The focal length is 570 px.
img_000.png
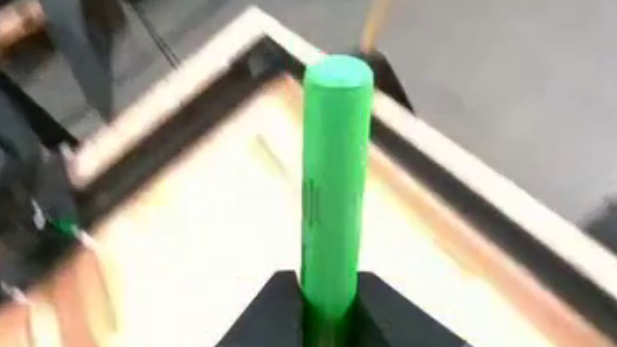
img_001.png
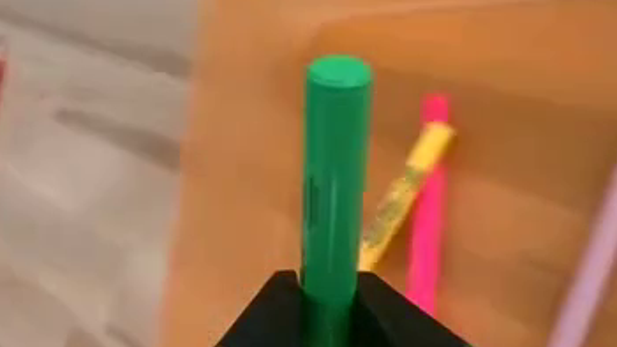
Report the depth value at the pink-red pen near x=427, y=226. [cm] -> 22 cm
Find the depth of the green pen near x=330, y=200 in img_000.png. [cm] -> 8 cm
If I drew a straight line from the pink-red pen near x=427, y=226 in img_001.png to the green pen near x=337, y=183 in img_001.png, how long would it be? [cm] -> 14 cm
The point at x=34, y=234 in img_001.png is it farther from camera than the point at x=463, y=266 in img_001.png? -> yep
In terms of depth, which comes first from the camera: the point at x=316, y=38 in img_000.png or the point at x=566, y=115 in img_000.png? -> the point at x=566, y=115 in img_000.png
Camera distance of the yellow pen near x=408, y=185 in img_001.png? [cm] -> 22 cm
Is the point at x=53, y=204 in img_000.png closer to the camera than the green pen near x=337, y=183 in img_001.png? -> nope
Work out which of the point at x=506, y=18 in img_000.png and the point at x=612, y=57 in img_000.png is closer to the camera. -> the point at x=612, y=57 in img_000.png
